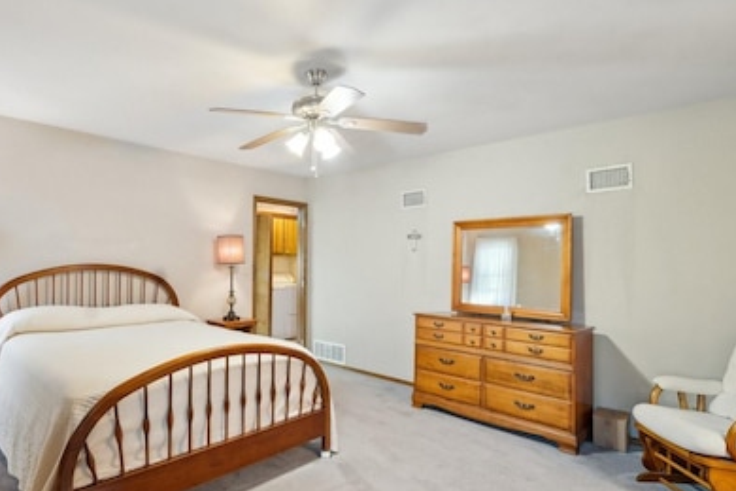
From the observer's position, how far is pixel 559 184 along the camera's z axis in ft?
13.3

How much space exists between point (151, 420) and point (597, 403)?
3442mm

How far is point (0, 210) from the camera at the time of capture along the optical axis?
10.8ft

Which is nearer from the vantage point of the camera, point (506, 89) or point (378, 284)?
point (506, 89)

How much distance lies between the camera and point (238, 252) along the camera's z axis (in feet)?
15.6

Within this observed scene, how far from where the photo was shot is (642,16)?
2274 mm

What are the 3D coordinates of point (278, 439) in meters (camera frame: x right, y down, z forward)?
(-0.59, 1.24, 2.65)

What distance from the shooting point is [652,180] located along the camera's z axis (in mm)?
3622

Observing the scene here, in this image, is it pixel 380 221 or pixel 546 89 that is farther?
pixel 380 221

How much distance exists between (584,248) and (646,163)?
768mm

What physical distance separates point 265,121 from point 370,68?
1308mm

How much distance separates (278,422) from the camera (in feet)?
8.80

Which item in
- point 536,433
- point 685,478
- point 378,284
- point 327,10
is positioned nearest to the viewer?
point 327,10

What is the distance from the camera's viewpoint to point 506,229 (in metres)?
4.28

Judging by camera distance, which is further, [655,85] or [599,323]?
[599,323]

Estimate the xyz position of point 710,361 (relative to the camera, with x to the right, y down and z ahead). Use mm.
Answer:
(2362, 835, 3359)

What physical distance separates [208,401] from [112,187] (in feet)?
9.17

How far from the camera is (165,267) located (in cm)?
442

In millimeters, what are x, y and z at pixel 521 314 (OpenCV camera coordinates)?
(1335, 639, 4095)

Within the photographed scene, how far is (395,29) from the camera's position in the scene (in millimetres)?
2252

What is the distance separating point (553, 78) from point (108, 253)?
13.2ft

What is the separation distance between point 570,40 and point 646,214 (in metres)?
1.78

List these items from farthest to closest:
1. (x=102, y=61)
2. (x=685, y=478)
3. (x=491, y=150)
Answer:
1. (x=491, y=150)
2. (x=685, y=478)
3. (x=102, y=61)
